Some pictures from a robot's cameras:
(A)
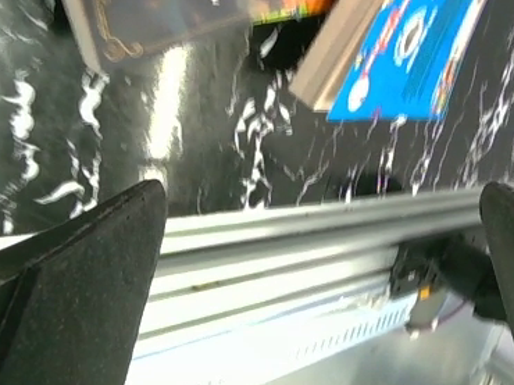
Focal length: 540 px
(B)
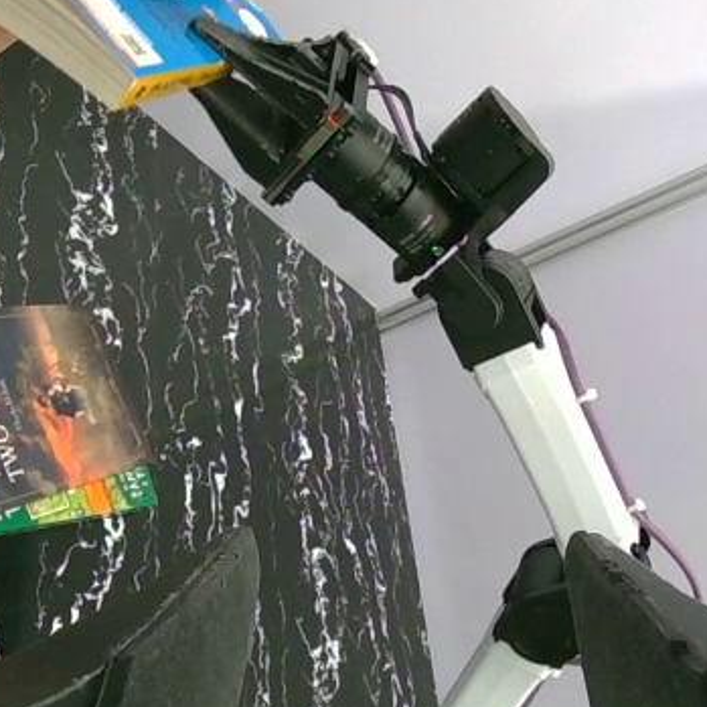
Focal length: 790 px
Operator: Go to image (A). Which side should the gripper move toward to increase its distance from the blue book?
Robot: Left
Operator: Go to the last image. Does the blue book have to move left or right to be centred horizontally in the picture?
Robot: Right
